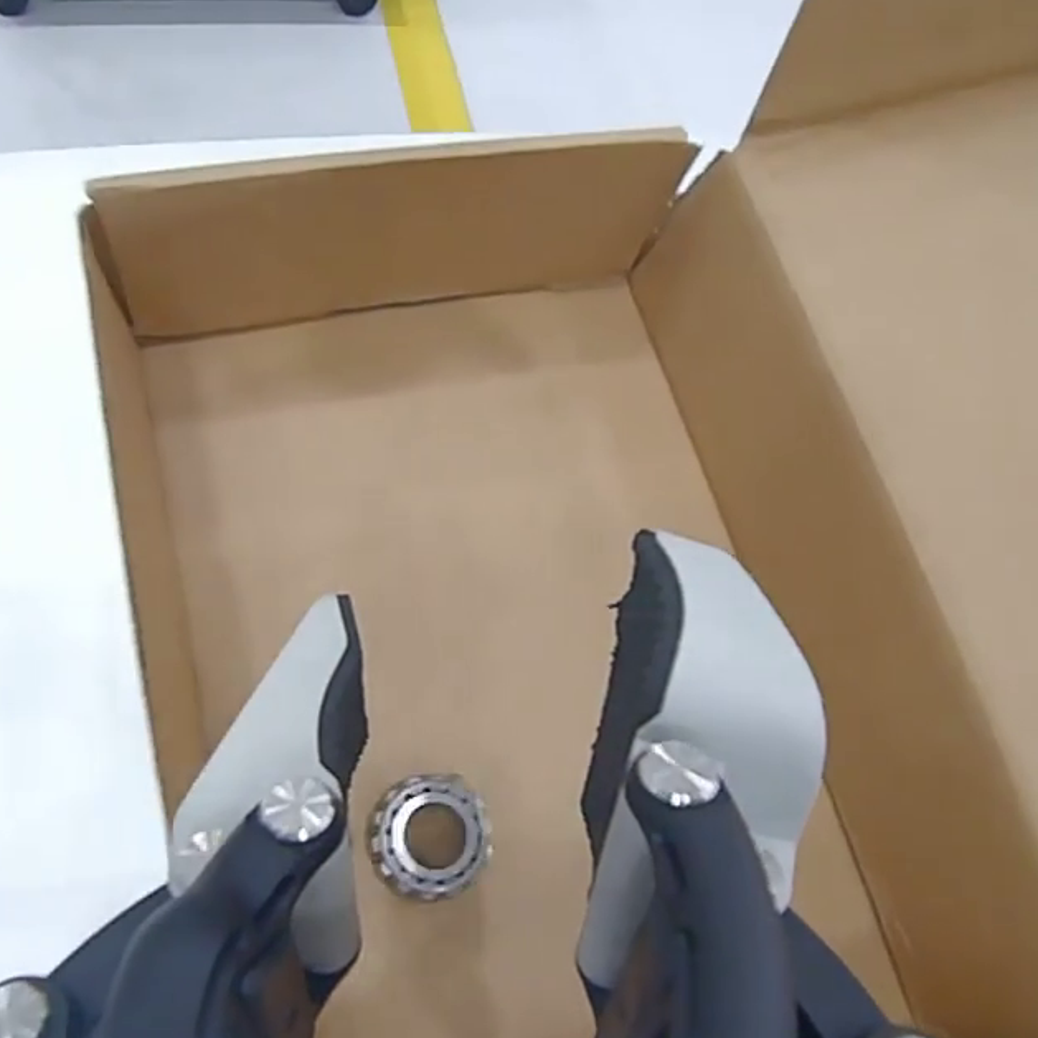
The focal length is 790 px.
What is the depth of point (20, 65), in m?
1.065
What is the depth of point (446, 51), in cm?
120.9
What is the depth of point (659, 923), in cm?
7.9
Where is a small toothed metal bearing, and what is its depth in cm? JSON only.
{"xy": [429, 837], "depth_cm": 23.8}
